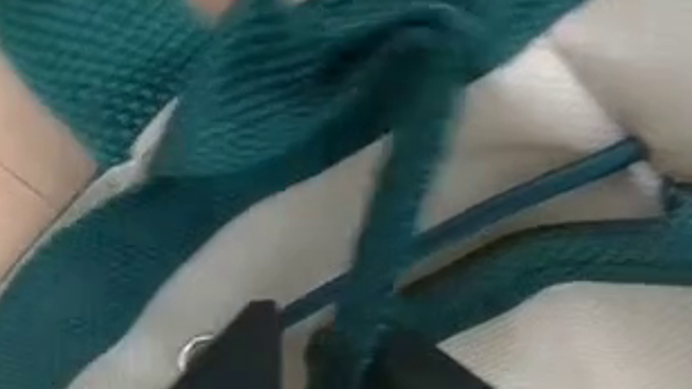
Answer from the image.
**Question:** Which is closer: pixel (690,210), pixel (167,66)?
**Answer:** pixel (167,66)

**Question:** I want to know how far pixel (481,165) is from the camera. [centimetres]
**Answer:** roughly 12.2 centimetres

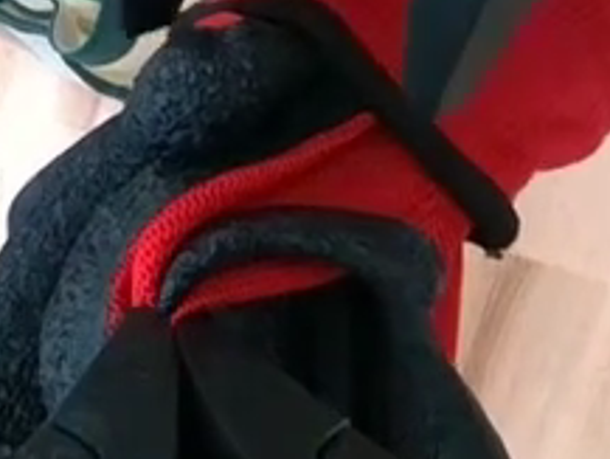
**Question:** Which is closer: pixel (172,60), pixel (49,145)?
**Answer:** pixel (172,60)

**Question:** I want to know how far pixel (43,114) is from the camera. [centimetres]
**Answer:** roughly 39.5 centimetres

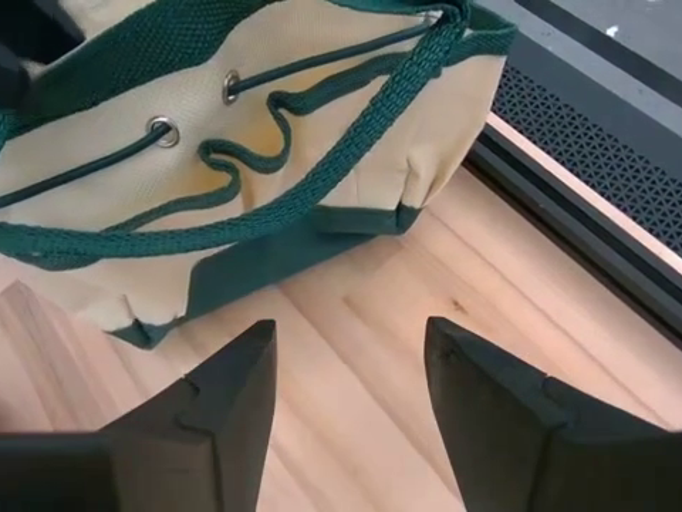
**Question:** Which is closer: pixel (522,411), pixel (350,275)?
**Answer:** pixel (522,411)

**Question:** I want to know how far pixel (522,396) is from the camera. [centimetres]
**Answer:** roughly 7.1 centimetres

